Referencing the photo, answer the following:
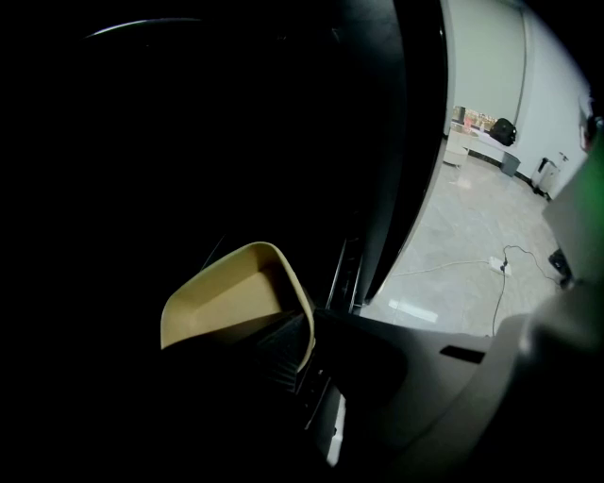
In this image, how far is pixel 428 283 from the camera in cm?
66.0

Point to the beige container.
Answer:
(227,297)

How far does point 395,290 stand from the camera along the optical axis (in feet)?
2.327

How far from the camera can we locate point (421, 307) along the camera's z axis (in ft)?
1.999

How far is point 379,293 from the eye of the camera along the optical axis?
2.391 ft

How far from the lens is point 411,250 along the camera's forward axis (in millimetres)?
807

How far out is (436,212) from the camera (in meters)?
0.896

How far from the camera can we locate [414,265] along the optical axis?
74.8cm
